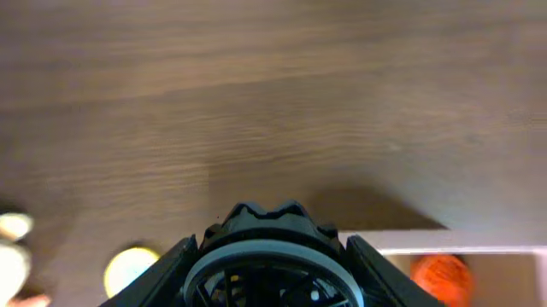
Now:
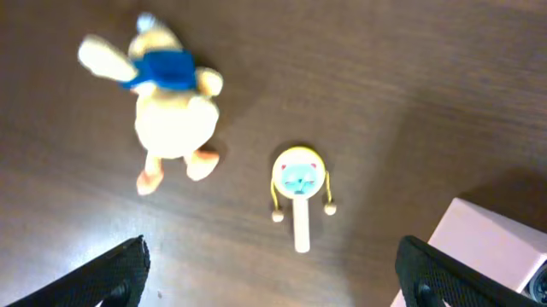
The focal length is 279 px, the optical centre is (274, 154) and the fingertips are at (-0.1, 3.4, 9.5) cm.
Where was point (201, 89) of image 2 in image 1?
[1, 236]
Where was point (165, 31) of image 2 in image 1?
out of view
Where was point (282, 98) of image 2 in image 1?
[97, 210]
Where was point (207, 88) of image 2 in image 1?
[8, 233]
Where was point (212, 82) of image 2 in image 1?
[14, 226]
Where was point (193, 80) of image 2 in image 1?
out of view
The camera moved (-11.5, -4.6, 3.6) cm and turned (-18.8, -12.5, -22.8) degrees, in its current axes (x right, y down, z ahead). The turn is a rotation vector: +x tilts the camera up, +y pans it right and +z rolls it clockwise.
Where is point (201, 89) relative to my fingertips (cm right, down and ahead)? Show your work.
In image 1: (1, 236)
Lens distortion: small
Corrected for the turn = (1, 236) rotated by (18.8, 12.5, 22.8) degrees = (104, 55)
Parallax in x = 104 - 201 = -97 px
Pixels from centre = 104 - 274 = -170 px
Depth = (focal length × move right - pixels from centre × move ahead) / parallax = (279 × (-11.5) - (-170) × 3.6) / (-97) = (-3208.5 - (-612)) / (-97) = -2596.5 / (-97) = 26.8 cm
Right of the camera = (x - centre x) × depth / focal length = (201 - 274) × 26.8 / 279 = -7.0 cm
Down from the camera = (y - centre y) × depth / focal length = (89 - 154) × 26.8 / 279 = -6.2 cm
Offset = (right, down, depth) - fingertips = (-7.0, -6.2, 26.8) - (-0.1, 3.4, 9.5) = (-6.9, -9.6, 17.3) cm
Between the fingers? no
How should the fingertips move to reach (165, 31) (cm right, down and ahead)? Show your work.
In image 1: out of view, so can't triangulate
Depth ≈ 24.5 cm
Right of the camera ≈ -9.7 cm
Down from the camera ≈ -11.0 cm
Offset = (right, down, depth) - fingertips = (-9.7, -11.0, 24.5) - (-0.1, 3.4, 9.5) = (-9.6, -14.4, 15.0) cm
Between the fingers? no
